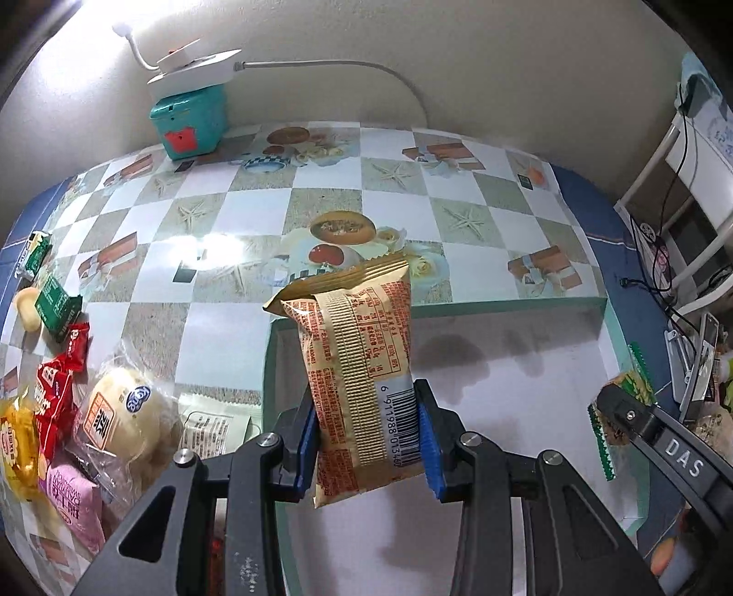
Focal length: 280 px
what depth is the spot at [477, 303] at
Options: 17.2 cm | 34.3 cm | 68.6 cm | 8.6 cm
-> 17.2 cm
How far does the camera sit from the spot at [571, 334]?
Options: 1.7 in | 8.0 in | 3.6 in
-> 8.0 in
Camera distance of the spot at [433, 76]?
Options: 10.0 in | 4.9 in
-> 10.0 in
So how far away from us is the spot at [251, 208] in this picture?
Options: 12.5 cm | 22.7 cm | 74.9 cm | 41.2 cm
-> 22.7 cm
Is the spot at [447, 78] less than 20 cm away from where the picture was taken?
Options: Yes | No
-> No
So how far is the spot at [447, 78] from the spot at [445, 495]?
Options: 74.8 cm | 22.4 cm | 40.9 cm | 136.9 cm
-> 40.9 cm
